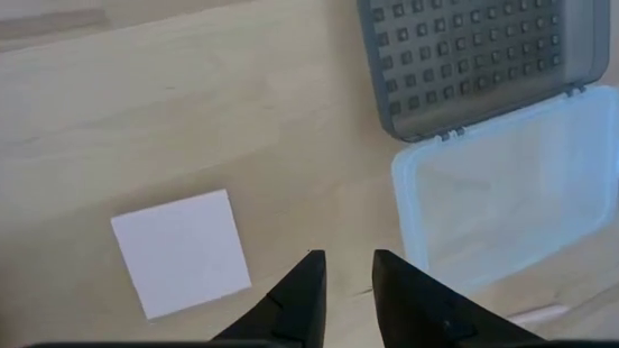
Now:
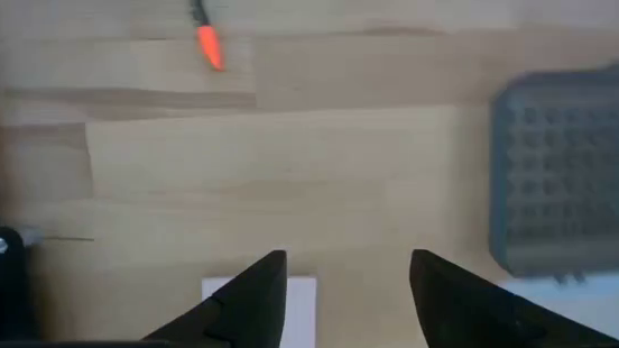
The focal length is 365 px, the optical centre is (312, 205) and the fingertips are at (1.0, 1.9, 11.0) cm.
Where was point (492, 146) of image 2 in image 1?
[362, 23]
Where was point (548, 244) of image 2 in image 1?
[430, 107]
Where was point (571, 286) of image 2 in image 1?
[453, 141]
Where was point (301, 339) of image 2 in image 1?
[228, 250]
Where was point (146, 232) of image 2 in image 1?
[33, 185]
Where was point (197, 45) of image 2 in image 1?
out of view
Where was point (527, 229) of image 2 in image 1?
[412, 98]
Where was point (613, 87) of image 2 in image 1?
out of view
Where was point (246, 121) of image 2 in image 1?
[102, 42]
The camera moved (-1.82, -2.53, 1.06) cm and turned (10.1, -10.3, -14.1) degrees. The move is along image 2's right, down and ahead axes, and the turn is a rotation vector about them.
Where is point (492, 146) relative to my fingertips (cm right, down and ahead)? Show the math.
Same point in image 1: (362, 23)
Lens distortion: small
With the camera's turn undone = (362, 23) rotated by (-10.1, 10.3, 14.1) degrees = (460, 115)
Parallax in x = 460 - 492 = -32 px
Pixels from centre = 460 - 312 = 148 px
Depth = (focal length * move right - pixels from centre * move ahead) / parallax = (365 * (-1.82) - 148 * 1.06) / (-32) = (-664.3 - 156.88) / (-32) = -821.18 / (-32) = 25.7 cm
Right of the camera = (x - centre x) * depth / focal length = (492 - 312) * 25.7 / 365 = 12.7 cm
Down from the camera = (y - centre y) * depth / focal length = (146 - 205) * 25.7 / 365 = -4.2 cm
Offset = (right, down, depth) - fingertips = (12.7, -4.2, 25.7) - (1.0, 1.9, 11.0) = (11.7, -6.1, 14.7) cm
Is that point where the fingertips would close? no
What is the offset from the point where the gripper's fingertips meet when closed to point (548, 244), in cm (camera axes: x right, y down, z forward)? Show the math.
Same point in image 1: (430, 107)
Lens distortion: small
With the camera's turn undone = (430, 107) rotated by (-10.1, 10.3, 14.1) degrees = (517, 209)
Parallax in y = 209 - 244 = -35 px
Pixels from centre = 209 - 205 = 4 px
Depth = (focal length * move down - pixels from centre * move ahead) / parallax = (365 * (-2.53) - 4 * 1.06) / (-35) = (-923.45 - 4.24) / (-35) = -927.69 / (-35) = 26.5 cm
Right of the camera: about 17.4 cm
Down from the camera: about 2.8 cm
Offset = (right, down, depth) - fingertips = (17.4, 2.8, 26.5) - (1.0, 1.9, 11.0) = (16.4, 0.9, 15.5) cm
Is that point where the fingertips would close? no
